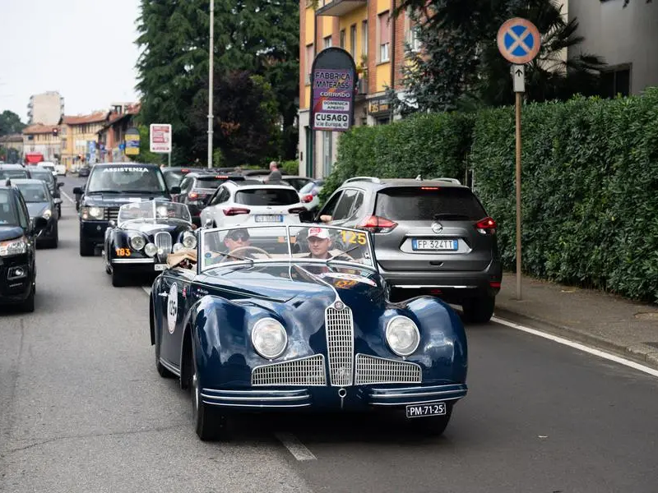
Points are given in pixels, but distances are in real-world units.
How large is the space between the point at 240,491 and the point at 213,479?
1.02ft

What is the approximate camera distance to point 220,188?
964 inches

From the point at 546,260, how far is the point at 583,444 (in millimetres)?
10255

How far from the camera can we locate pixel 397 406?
22.6 feet

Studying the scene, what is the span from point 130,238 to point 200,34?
5456 cm

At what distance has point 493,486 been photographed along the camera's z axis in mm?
6167

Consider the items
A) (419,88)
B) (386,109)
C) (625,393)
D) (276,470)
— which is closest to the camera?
(276,470)

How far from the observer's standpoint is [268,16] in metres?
70.2

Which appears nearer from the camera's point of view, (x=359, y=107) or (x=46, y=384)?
(x=46, y=384)

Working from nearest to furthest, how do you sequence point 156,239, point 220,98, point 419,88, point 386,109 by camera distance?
point 156,239, point 419,88, point 386,109, point 220,98

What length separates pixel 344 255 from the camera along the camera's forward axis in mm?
8406

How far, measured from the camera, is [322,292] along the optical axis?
280 inches

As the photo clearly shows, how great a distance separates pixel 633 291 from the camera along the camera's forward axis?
47.3 ft

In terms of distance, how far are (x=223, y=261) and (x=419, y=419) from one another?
6.26ft

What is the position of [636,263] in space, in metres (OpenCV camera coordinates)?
(3.84, 0.21, 14.20)

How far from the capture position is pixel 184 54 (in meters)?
69.4

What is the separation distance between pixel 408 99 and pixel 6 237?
54.1 feet

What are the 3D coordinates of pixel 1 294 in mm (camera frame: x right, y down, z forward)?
(-3894, 572, 13587)

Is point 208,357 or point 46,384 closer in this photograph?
point 208,357

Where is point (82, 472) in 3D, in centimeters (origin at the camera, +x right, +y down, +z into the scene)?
(-140, 128, 648)

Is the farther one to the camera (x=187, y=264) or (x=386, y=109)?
(x=386, y=109)

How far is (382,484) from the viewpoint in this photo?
20.3 ft

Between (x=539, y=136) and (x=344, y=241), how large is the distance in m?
9.33
